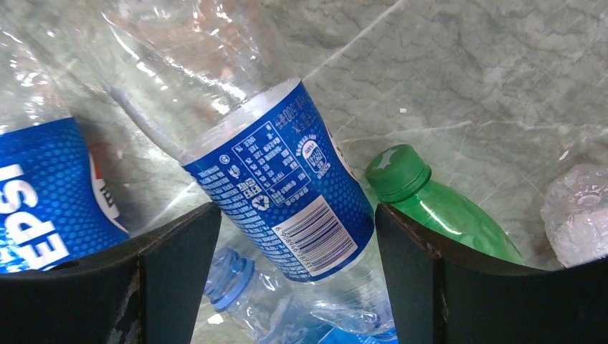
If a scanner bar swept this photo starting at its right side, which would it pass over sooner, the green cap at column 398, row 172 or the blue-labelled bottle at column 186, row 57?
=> the green cap
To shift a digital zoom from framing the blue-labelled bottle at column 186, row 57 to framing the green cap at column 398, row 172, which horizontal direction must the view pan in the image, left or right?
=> right
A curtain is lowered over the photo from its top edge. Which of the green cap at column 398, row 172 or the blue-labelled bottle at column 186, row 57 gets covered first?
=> the blue-labelled bottle
